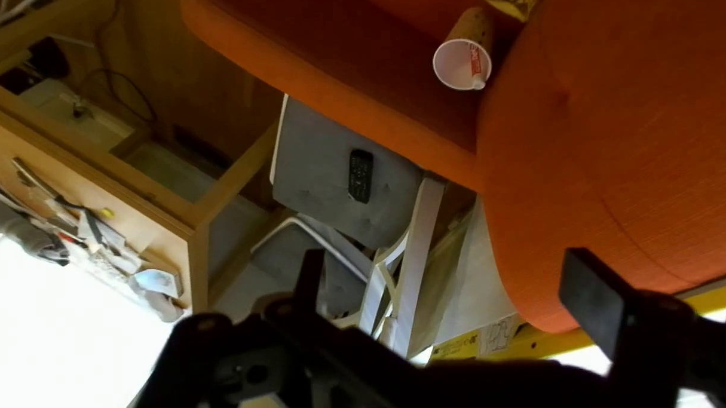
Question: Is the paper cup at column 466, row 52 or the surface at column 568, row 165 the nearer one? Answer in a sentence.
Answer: Between the paper cup at column 466, row 52 and the surface at column 568, row 165, the one that comes first in depth is the surface at column 568, row 165.

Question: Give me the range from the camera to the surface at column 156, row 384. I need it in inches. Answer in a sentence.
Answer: The depth of the surface at column 156, row 384 is 3.4 in.

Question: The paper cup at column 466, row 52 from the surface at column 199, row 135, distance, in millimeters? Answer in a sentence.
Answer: Measured point to point, the paper cup at column 466, row 52 and the surface at column 199, row 135 are 1915 mm apart.

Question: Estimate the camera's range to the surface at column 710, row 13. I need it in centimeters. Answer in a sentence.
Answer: In this image, the depth of the surface at column 710, row 13 is roughly 33.9 cm.

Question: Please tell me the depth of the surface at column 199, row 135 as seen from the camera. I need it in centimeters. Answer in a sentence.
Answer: The depth of the surface at column 199, row 135 is 229.3 cm.

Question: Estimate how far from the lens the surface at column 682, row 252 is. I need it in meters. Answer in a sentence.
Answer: The distance from the camera to the surface at column 682, row 252 is 0.385 m.

